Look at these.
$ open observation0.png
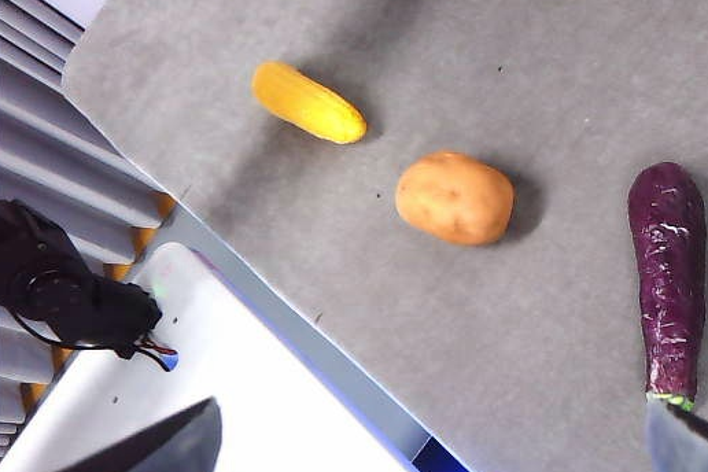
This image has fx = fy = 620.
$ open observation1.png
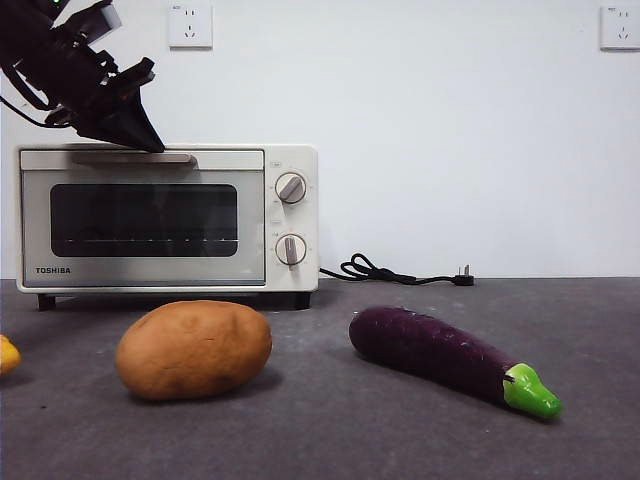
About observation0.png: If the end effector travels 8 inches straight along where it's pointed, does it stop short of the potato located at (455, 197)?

yes

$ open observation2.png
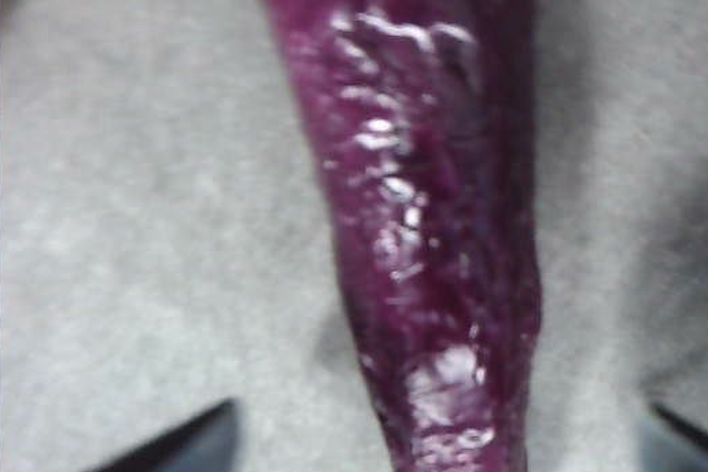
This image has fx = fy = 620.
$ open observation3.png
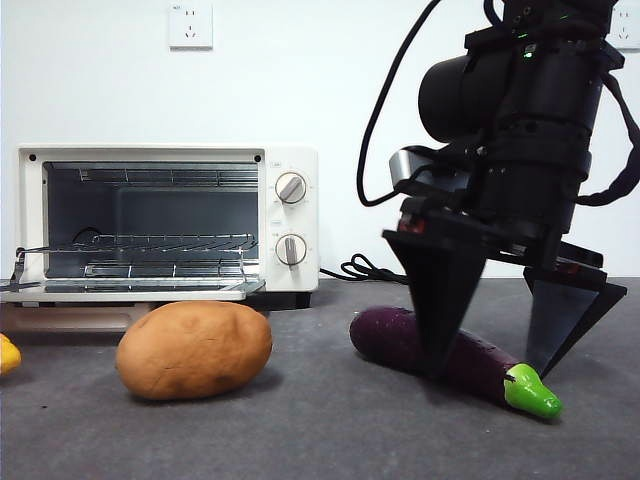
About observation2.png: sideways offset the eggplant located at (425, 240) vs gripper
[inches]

left 0.1 inches

